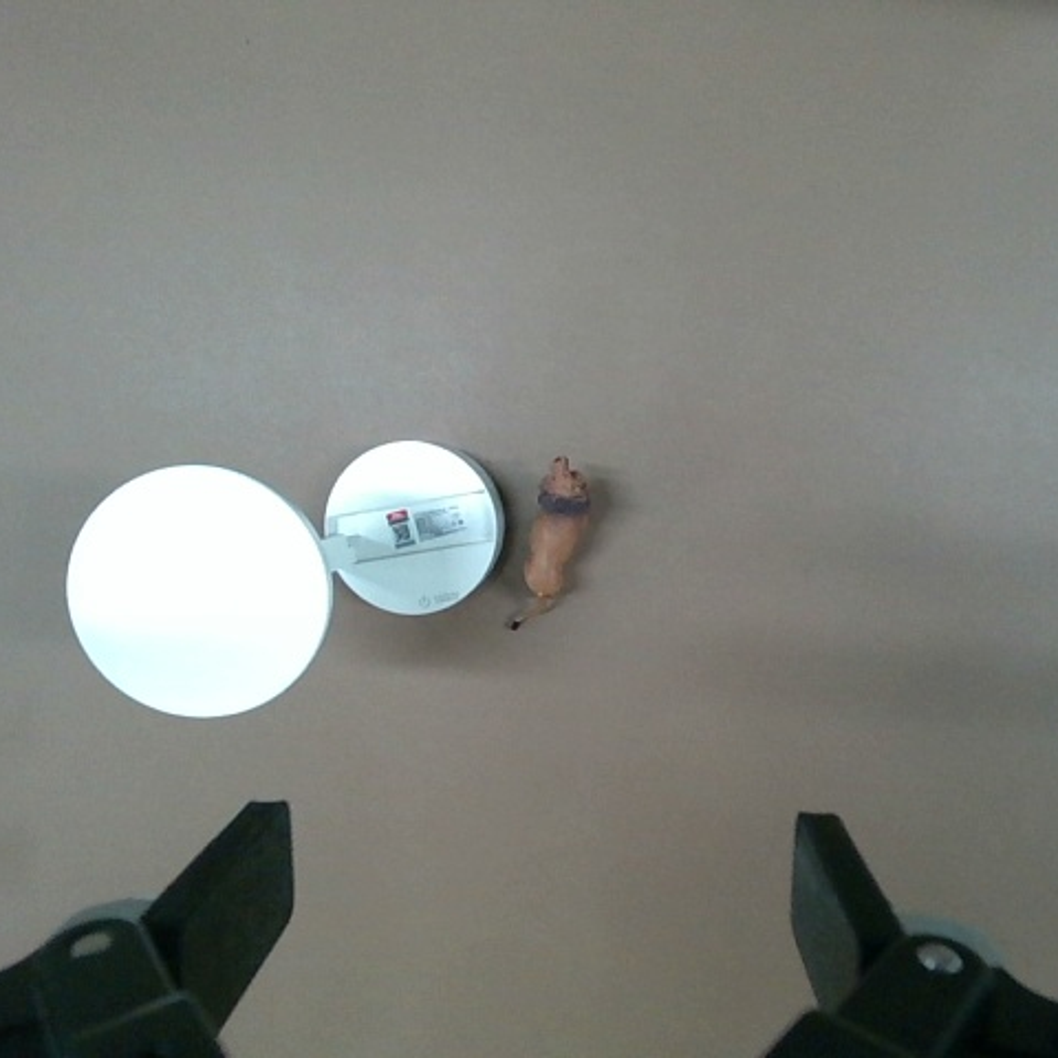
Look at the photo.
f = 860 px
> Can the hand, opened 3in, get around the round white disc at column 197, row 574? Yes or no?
no
